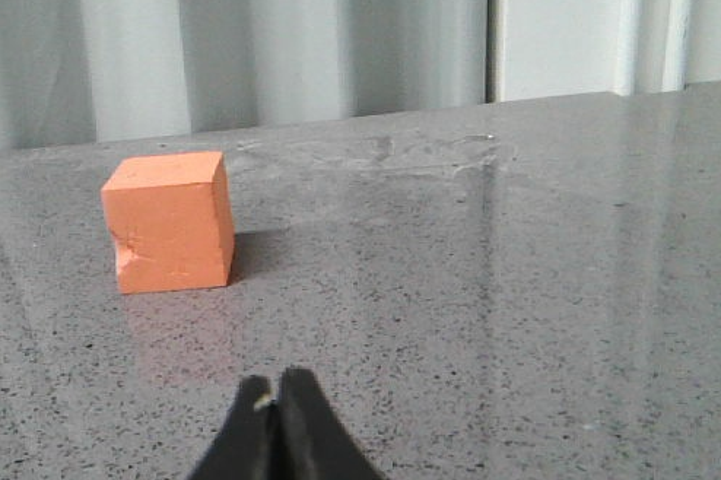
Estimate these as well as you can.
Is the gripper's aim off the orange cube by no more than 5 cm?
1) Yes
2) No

2)

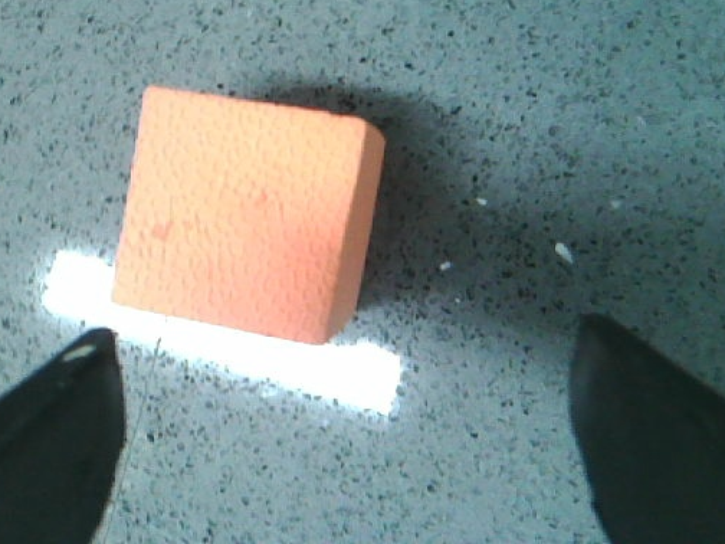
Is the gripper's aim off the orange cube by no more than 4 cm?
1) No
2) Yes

2)

